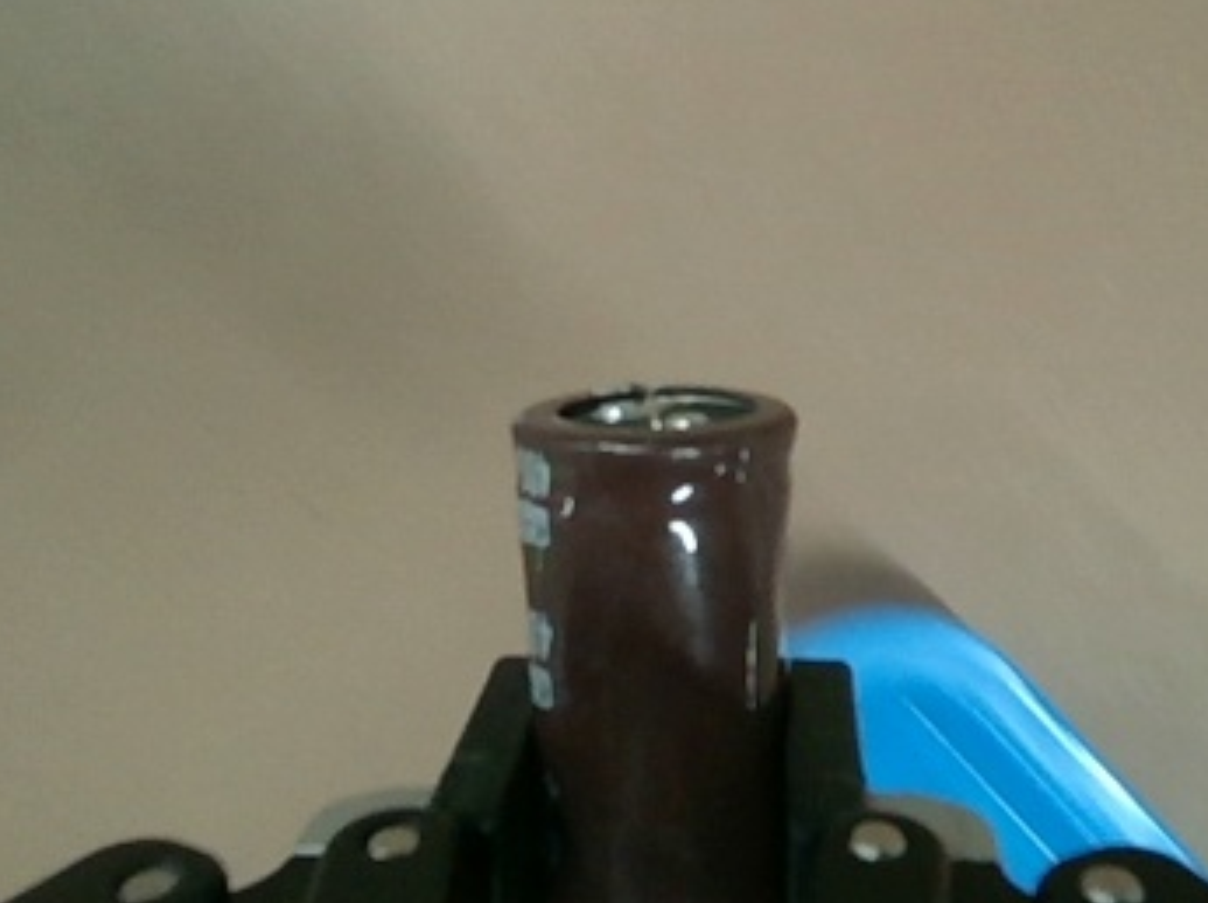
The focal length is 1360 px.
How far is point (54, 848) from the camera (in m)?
0.313
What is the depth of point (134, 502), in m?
0.316
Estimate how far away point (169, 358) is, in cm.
31.7
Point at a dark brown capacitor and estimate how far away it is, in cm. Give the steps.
Position in the image: (656, 698)
Edges: (533, 710), (786, 710)
Size in the image = 786 - 533 = 253 px
True size ≈ 2.6 cm
Distance from the camera = focal length · true size / size in the image = 1360 · 2.6 / 253 = 14.0 cm
